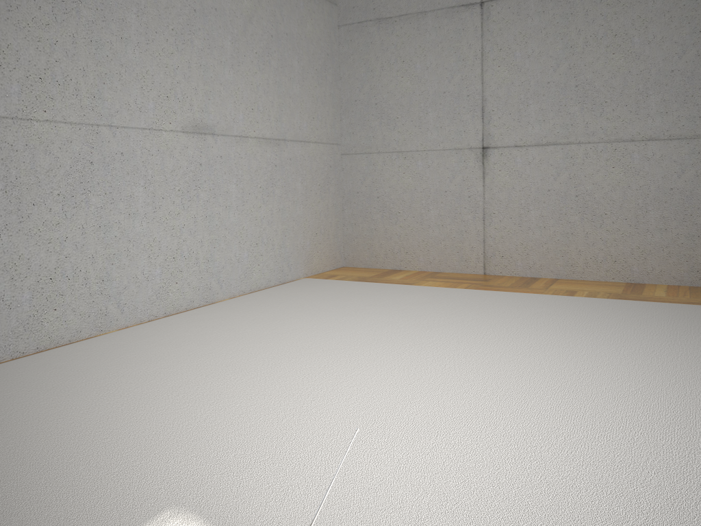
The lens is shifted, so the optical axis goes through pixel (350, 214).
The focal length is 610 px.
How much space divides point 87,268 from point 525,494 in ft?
8.66

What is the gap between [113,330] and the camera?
11.5 ft

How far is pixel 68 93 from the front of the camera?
3.25 m

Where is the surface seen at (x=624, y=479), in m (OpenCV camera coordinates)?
(0.76, 0.73, 1.67)

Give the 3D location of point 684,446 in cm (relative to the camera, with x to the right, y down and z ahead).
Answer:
(103, 72, 187)

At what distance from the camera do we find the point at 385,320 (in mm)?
3613

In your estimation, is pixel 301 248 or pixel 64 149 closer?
pixel 64 149

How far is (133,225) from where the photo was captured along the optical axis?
3.64 metres

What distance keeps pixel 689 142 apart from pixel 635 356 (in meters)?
2.33

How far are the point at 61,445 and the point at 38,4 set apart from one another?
2239 millimetres

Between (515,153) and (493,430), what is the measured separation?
3.38 m

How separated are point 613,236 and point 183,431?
12.4ft

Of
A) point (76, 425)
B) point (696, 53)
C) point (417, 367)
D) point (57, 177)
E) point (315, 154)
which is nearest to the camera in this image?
point (76, 425)

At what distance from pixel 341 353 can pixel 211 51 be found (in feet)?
7.89

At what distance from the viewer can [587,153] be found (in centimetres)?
477

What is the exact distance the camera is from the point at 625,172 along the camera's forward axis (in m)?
4.65

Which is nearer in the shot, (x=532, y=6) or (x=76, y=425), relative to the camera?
(x=76, y=425)

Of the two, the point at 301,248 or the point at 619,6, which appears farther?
the point at 301,248

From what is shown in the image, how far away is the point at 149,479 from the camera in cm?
174

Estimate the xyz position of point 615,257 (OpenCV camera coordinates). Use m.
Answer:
(2.06, 0.33, 4.72)

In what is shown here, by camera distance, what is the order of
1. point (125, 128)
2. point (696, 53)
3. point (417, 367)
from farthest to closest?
point (696, 53)
point (125, 128)
point (417, 367)

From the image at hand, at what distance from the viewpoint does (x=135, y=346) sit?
3161mm

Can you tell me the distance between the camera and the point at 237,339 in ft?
10.7
